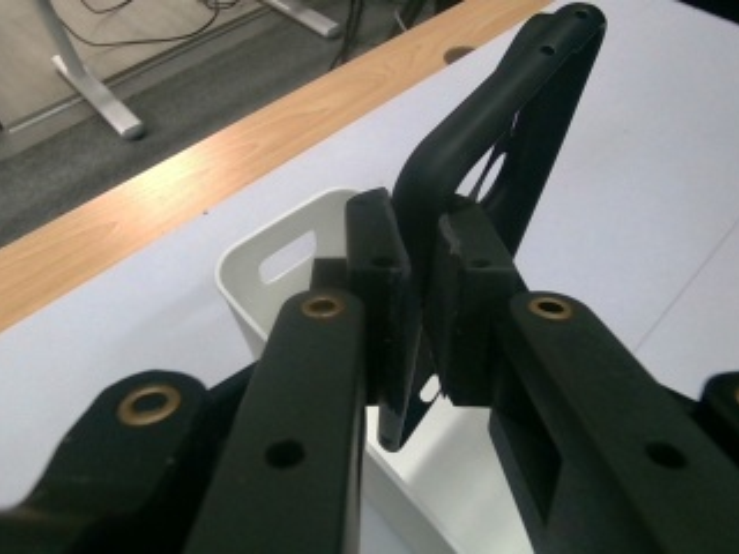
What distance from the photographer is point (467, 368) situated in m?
0.092

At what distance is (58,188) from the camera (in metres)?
1.361

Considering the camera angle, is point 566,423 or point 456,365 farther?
point 456,365

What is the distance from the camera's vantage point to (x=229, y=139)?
0.482 m

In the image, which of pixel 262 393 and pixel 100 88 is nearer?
pixel 262 393

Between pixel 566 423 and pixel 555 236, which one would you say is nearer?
pixel 566 423

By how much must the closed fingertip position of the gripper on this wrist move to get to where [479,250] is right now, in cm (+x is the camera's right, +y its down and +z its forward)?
(1.4, 0.0, -1.6)

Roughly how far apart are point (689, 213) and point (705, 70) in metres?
0.221

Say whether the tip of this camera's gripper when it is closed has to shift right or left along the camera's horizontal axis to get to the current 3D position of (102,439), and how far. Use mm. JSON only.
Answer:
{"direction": "left", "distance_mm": 37}

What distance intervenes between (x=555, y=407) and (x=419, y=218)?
0.174 feet

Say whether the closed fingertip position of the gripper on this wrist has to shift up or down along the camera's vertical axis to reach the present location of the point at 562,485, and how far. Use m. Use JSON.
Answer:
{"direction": "down", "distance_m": 0.032}

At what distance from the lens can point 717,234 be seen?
0.385 m

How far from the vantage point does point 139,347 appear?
328 millimetres

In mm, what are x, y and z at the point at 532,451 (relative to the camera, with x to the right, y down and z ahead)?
(25, 27, 78)

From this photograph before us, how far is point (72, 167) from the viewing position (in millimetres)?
1408

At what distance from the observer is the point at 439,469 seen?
28.1cm

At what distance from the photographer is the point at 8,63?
65.60 inches

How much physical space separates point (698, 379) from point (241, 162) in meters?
0.399

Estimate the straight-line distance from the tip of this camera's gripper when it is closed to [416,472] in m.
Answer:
0.209

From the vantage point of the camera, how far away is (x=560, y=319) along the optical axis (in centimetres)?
7.7

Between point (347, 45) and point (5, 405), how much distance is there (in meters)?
1.685

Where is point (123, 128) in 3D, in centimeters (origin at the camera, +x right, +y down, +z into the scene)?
(-71.1, -43.1, 145.0)

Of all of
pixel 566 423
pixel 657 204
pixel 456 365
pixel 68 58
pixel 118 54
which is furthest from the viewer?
pixel 118 54

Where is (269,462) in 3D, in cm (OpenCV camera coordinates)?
(-1.1, 2.1, 5.6)

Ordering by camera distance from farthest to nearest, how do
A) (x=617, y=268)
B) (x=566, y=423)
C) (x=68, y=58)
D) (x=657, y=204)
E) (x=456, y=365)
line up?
(x=68, y=58)
(x=657, y=204)
(x=617, y=268)
(x=456, y=365)
(x=566, y=423)

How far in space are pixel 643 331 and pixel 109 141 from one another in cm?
153.7
